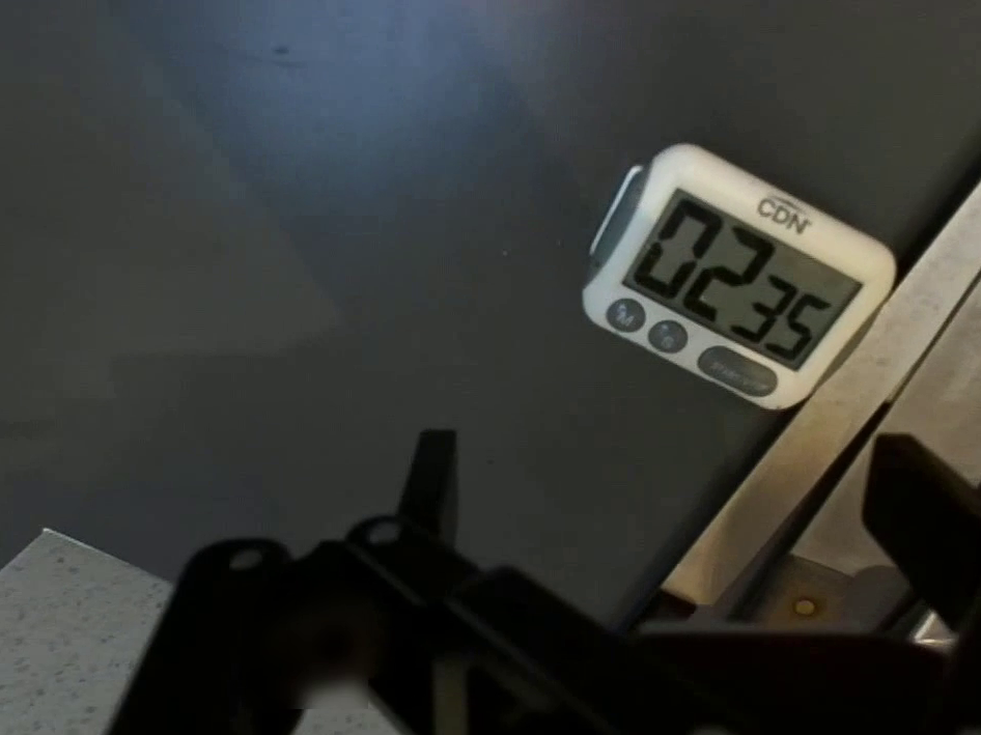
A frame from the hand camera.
**If the wrist turned the camera toward the grey oval button located at (725,366), would it be turning right or left?**
right

**If the robot shifts sideways to the camera's right, does it go toward or away from the white timer located at (739,283)?**
toward

**Starting from the centre of the picture, which direction leads away from the small round button located at (665,333), left or right?**
left

